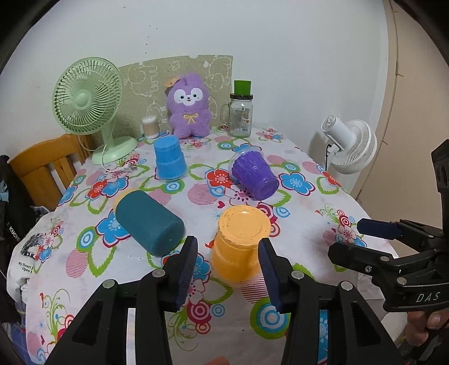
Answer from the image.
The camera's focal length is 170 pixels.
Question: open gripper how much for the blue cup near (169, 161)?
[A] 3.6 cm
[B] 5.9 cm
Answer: B

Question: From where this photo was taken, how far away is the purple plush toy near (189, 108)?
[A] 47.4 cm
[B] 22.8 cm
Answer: A

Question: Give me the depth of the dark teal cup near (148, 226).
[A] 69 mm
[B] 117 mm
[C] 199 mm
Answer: C

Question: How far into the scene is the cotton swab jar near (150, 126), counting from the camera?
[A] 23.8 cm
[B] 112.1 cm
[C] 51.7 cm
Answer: C

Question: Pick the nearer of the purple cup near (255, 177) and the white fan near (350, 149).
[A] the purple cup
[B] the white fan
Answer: A

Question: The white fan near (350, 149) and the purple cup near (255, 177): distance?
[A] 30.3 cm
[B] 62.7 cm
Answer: B

